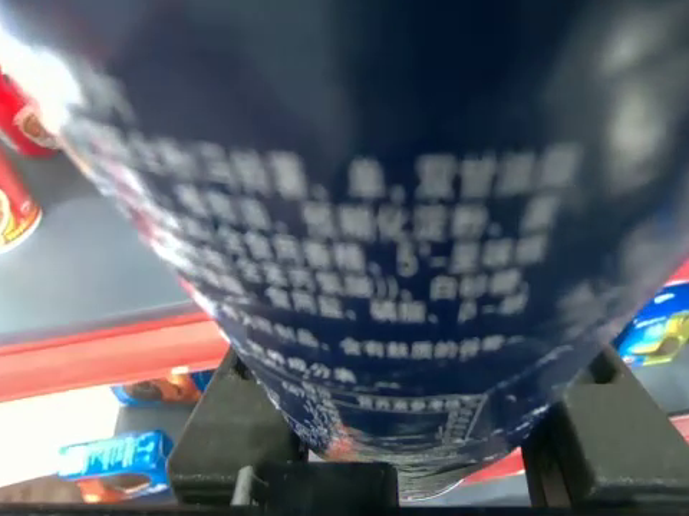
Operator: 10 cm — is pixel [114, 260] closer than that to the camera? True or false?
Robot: False
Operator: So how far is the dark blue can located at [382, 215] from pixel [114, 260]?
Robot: The straight-line distance between the dark blue can located at [382, 215] and pixel [114, 260] is 33.2 cm.
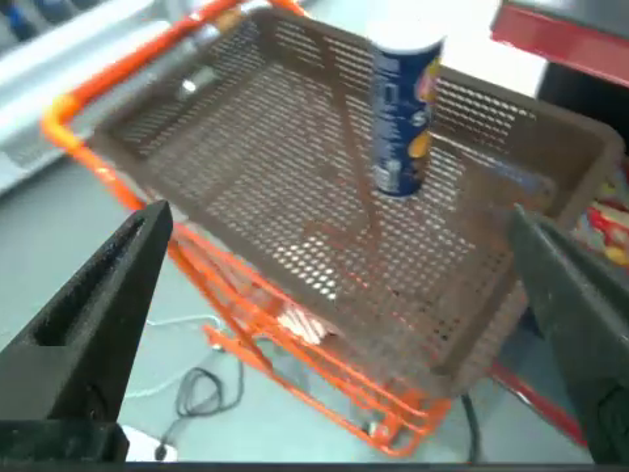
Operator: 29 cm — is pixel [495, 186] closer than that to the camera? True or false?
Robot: False
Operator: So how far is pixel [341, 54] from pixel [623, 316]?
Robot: The straight-line distance between pixel [341, 54] and pixel [623, 316] is 54.7 cm.
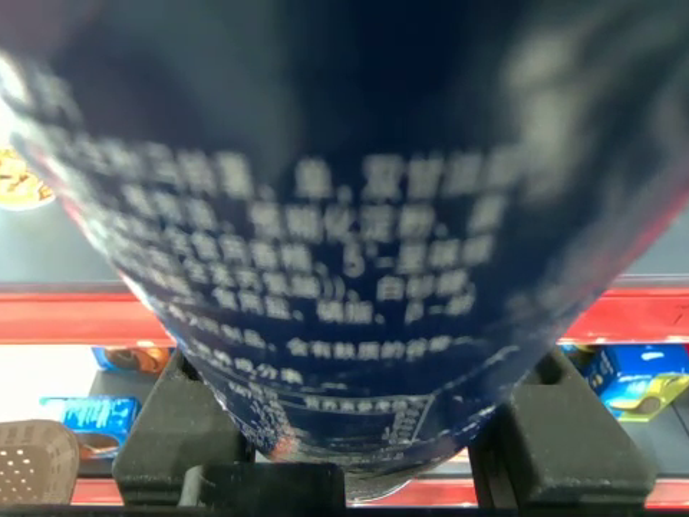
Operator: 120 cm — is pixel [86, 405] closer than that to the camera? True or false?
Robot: True
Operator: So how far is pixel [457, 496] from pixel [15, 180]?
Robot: The straight-line distance between pixel [457, 496] and pixel [15, 180] is 60.5 cm.
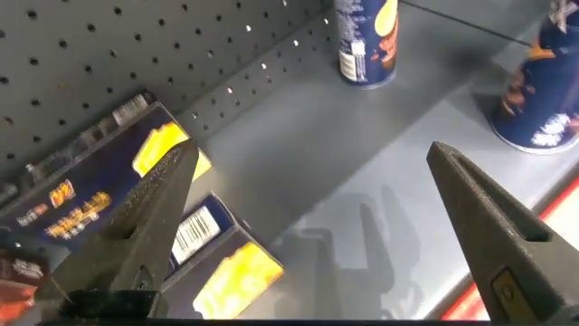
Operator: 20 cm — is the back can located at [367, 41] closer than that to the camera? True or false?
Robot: False
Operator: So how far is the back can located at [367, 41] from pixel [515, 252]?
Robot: The straight-line distance between the back can located at [367, 41] and pixel [515, 252] is 27.7 cm.
